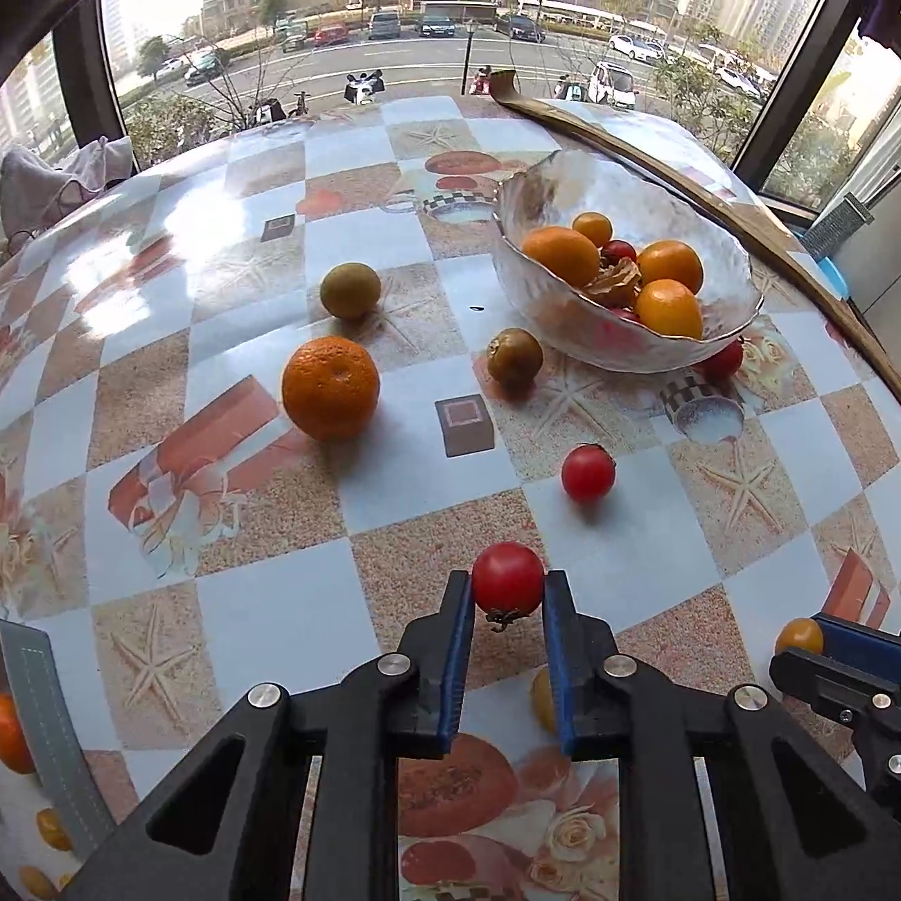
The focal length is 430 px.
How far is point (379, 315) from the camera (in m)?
0.179
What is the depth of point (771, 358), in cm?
21.1
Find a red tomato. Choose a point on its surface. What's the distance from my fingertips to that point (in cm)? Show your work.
Where the fingertips would meet: at (508, 585), depth ≈ 13.1 cm
Red tomato: at (509, 579), depth ≈ 11.2 cm
Ahead = object depth − fingertip depth = 11.2 − 13.1 = -1.9 cm
Right of the fingertips ≈ 0.0 cm
Down from the fingertips ≈ -0.7 cm
Distance = √(ahead² + right² + down²) = √((-1.9)² + 0.0² + (-0.7)²) = 2.0 cm
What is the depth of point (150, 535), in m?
0.127
